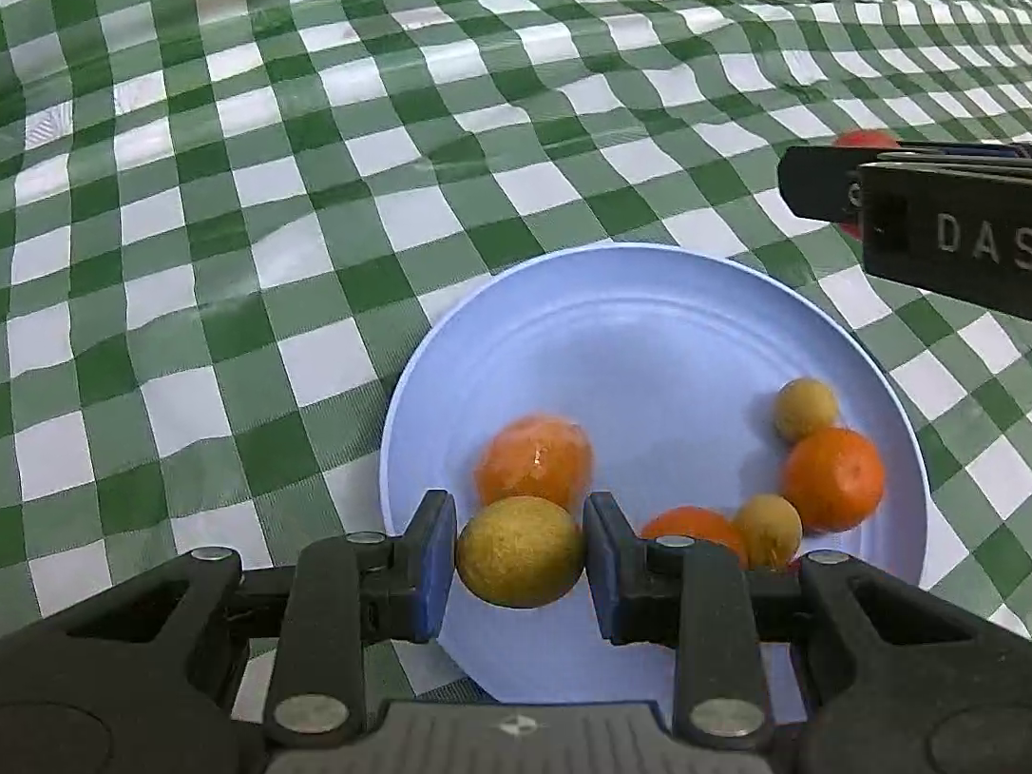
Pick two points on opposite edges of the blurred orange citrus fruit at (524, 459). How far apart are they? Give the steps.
True span ≈ 3.6 cm
Opposite edges: (480, 457), (593, 464)
Span in pixels = √((593 - 480)² + (464 - 457)²) = 113 px
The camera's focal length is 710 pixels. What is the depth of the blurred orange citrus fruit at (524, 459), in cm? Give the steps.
Distance = focal length × true span / span in pixels = 710 × 3.6 / 113 = 22.6 cm
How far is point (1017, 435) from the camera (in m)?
0.27
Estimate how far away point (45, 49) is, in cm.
32.3
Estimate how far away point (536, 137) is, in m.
0.35
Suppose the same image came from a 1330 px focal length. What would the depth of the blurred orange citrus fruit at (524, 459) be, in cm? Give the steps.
Distance = focal length × true span / span in pixels = 1330 × 3.6 / 113 = 42.4 cm
